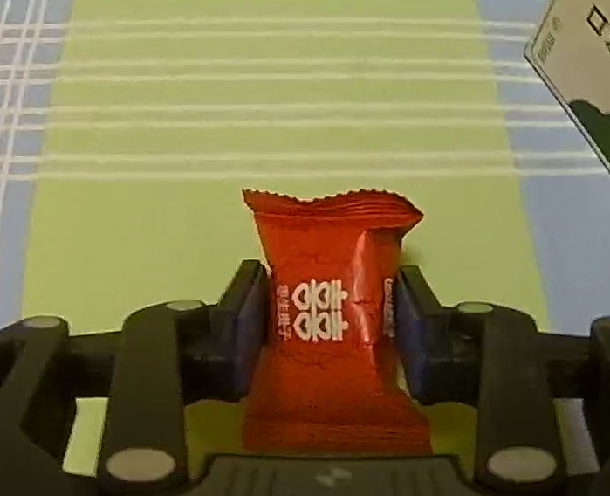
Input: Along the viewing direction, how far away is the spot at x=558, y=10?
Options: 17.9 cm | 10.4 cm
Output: 17.9 cm
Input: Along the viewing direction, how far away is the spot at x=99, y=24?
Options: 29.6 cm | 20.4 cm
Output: 20.4 cm
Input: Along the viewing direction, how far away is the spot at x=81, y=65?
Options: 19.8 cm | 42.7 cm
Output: 19.8 cm
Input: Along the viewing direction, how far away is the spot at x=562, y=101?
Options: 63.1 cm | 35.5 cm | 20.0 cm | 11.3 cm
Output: 20.0 cm
